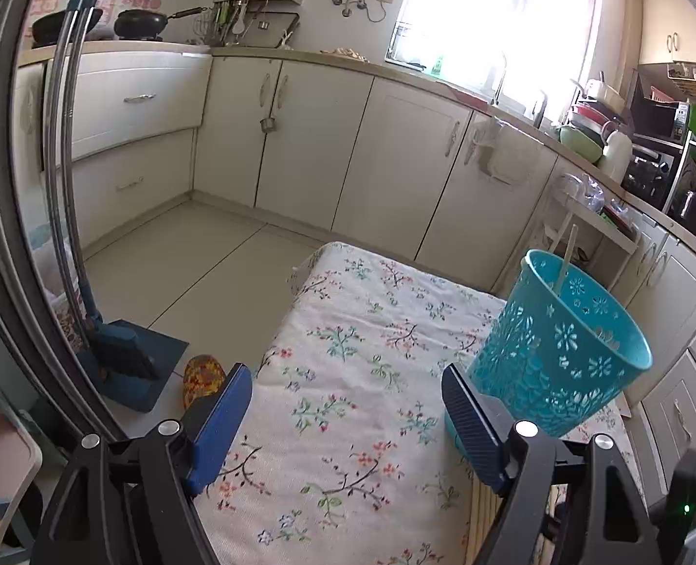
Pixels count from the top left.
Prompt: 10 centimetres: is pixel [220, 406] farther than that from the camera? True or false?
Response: False

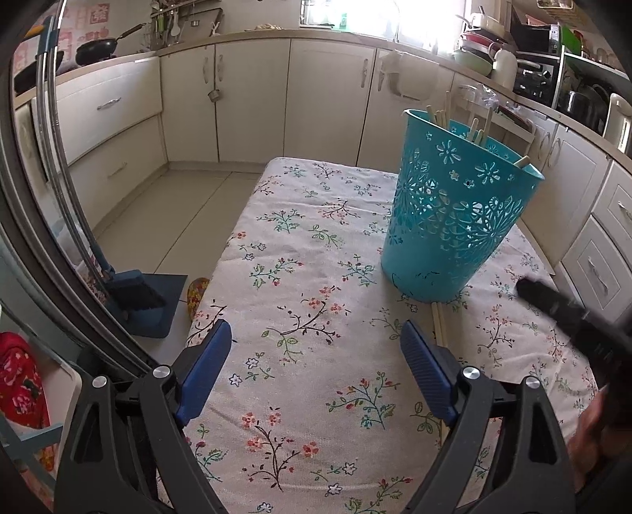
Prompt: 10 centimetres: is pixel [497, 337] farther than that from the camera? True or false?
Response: True

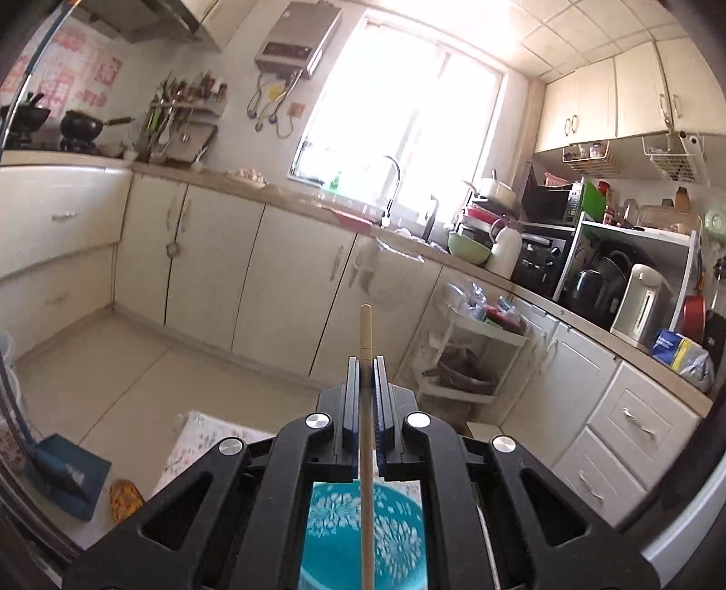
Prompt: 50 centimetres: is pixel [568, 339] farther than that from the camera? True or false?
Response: True

